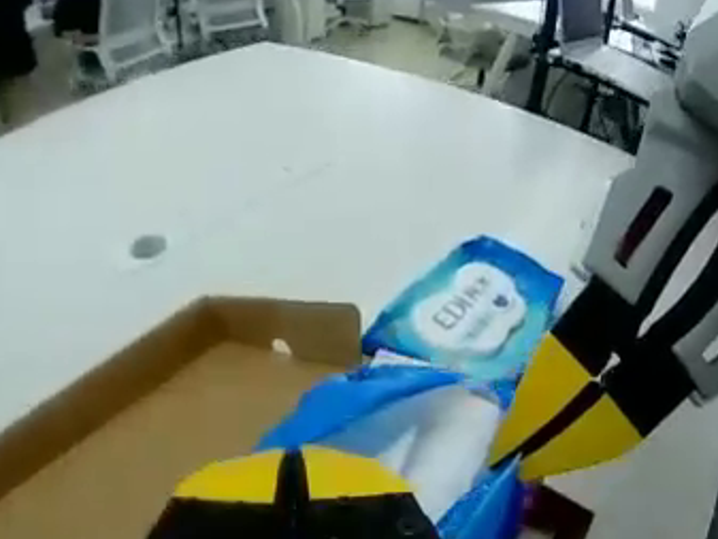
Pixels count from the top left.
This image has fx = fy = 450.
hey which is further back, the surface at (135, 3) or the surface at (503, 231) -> the surface at (135, 3)
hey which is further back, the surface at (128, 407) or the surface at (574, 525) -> the surface at (128, 407)
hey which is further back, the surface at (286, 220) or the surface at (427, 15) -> the surface at (427, 15)
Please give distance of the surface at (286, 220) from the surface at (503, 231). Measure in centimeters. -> 24.7cm
